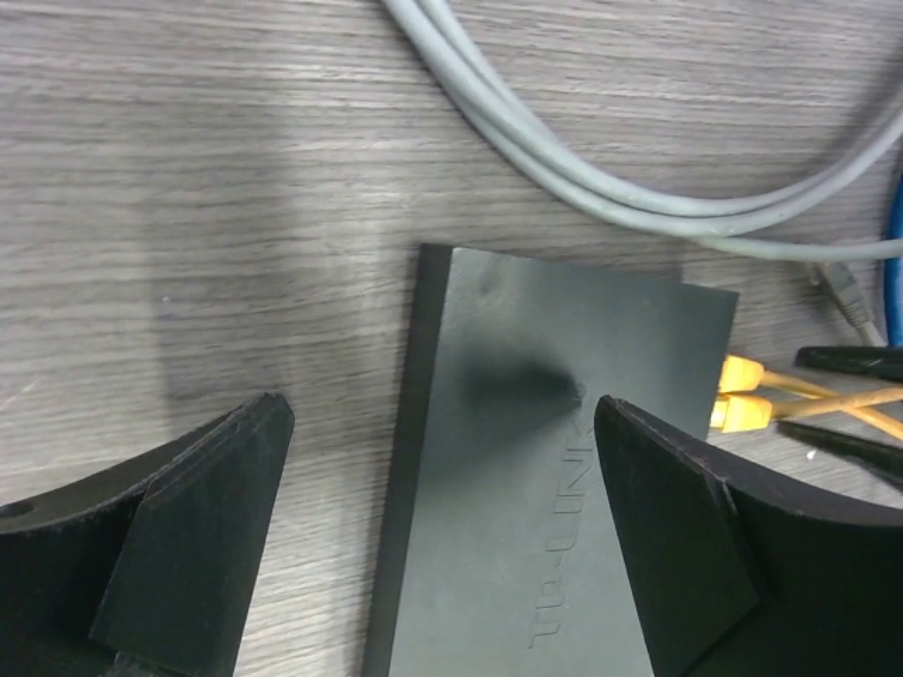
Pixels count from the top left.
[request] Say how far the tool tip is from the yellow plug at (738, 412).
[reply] 0.114 m
